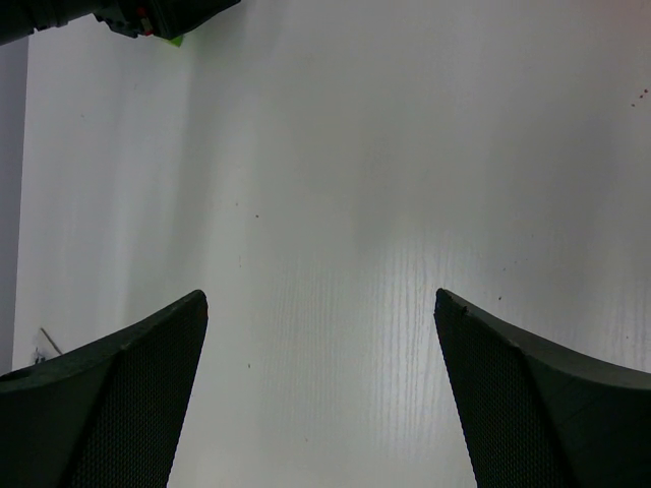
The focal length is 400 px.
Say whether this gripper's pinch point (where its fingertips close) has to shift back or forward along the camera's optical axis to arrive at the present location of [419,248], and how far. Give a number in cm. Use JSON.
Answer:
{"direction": "forward", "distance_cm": 12.8}

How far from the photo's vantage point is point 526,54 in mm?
241

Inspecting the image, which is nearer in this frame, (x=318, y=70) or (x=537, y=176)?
(x=537, y=176)

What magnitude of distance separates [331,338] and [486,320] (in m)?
0.22

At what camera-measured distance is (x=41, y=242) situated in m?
0.61

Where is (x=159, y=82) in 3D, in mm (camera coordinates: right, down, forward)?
(-188, -185, 450)

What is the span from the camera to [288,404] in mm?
338

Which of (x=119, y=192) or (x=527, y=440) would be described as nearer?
(x=527, y=440)

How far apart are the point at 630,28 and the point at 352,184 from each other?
18.6 centimetres

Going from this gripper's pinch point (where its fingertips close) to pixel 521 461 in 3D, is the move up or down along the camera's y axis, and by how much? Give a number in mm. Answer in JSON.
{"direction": "down", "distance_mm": 26}

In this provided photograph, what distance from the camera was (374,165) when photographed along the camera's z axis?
29.7 centimetres

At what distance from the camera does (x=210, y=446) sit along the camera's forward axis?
1.286 feet

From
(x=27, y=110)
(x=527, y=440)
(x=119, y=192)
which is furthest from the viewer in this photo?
(x=27, y=110)

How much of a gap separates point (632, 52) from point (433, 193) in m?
0.13

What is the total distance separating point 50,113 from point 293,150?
19.31 inches

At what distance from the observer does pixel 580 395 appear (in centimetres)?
6.5

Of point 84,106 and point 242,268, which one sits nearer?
point 242,268

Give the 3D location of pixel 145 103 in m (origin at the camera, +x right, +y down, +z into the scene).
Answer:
(-0.209, -0.167, 0.464)

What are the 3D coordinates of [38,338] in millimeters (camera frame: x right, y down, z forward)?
(-442, 144, 609)

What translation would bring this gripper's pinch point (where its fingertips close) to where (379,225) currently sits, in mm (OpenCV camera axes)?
(43, -35, 145)

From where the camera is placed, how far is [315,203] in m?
0.33

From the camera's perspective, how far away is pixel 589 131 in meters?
0.22

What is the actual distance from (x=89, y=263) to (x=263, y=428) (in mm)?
345

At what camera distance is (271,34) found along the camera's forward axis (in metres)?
0.36

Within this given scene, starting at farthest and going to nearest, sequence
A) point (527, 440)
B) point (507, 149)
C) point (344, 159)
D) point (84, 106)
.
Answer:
point (84, 106), point (344, 159), point (507, 149), point (527, 440)

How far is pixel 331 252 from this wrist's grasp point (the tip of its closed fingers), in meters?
0.17

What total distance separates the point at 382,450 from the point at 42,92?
71.0 centimetres
